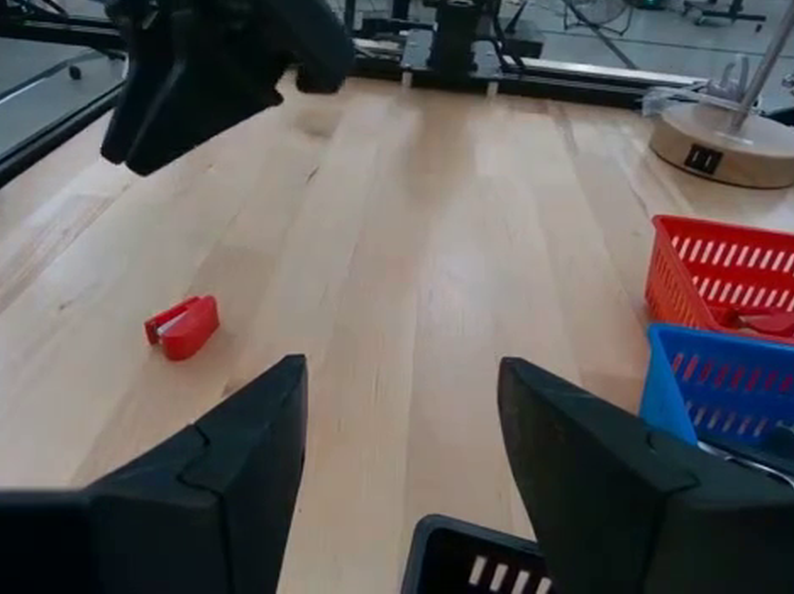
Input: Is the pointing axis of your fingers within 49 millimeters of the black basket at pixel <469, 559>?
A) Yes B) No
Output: B
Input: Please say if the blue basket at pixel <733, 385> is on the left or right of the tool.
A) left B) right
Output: B
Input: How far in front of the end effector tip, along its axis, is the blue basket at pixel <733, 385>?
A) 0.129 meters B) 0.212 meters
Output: A
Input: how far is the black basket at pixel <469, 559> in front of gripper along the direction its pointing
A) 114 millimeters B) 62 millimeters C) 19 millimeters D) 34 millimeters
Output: D
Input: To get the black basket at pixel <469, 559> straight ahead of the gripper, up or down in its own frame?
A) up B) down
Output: B
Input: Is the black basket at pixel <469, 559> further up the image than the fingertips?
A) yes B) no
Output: B
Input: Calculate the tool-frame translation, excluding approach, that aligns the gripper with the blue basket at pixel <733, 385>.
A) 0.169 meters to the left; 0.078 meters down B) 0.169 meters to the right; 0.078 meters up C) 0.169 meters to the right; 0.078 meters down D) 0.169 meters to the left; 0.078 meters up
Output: C
